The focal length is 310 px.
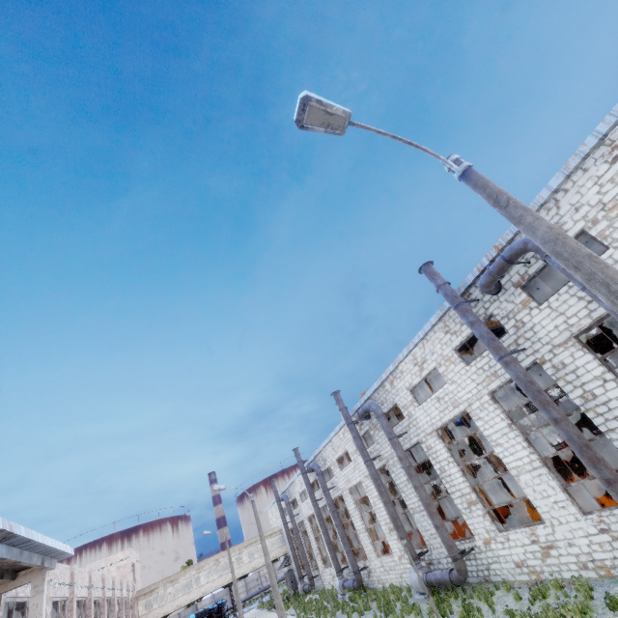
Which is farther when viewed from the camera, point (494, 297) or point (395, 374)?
point (395, 374)

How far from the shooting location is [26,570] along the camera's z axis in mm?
10914

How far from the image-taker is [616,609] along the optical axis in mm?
9211

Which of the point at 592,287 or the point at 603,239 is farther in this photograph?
the point at 603,239

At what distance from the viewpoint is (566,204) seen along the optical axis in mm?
10914

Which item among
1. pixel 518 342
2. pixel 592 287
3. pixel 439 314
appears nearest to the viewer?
pixel 592 287

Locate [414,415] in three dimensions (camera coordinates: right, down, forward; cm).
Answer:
(642, 648, 1877)

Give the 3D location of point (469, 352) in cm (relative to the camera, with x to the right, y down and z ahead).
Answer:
(1237, 338, 2378)

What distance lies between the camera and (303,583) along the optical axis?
37312 mm

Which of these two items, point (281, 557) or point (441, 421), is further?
point (281, 557)

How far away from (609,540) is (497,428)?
466cm

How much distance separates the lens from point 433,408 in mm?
17422

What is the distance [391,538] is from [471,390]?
14.6 m

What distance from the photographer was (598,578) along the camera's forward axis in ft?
36.9

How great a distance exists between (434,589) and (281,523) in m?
35.0

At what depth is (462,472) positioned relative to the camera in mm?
16359

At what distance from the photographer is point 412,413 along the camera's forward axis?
1889 cm

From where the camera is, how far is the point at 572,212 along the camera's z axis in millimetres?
10797

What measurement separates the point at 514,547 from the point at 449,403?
6.59 meters

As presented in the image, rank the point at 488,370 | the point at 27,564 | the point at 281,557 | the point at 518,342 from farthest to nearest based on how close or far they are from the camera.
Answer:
1. the point at 281,557
2. the point at 488,370
3. the point at 518,342
4. the point at 27,564

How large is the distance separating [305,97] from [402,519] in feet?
193

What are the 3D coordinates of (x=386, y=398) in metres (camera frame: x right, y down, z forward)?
(5.26, 6.05, 20.92)

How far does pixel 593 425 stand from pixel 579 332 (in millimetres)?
14865
